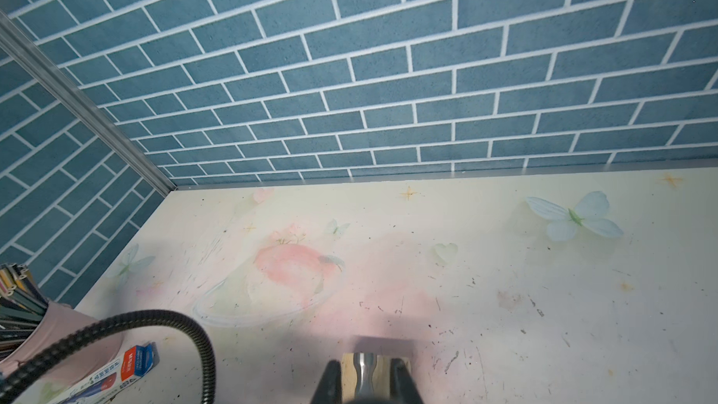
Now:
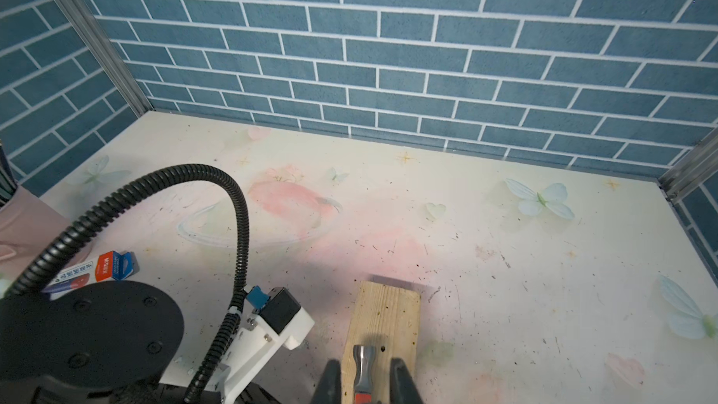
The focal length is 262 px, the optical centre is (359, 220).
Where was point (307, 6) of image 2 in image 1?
[280, 71]
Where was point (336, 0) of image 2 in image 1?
[305, 59]
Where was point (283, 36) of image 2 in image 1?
[265, 103]
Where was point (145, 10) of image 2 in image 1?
[149, 109]
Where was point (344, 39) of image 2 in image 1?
[322, 91]
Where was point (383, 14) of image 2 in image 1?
[353, 59]
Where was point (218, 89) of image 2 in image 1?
[223, 160]
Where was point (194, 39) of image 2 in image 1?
[193, 123]
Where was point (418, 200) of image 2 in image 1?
[426, 243]
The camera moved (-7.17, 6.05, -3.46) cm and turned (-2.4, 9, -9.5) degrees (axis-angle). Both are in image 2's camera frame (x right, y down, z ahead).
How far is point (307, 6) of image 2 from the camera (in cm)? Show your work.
Same point in image 1: (280, 71)
Lens distortion: small, but non-square pixels can throw off triangulation
Estimated depth ≈ 44.5 cm
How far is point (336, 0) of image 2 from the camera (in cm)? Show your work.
Same point in image 1: (305, 59)
Lens distortion: small, but non-square pixels can throw off triangulation
Estimated depth ≈ 42.9 cm
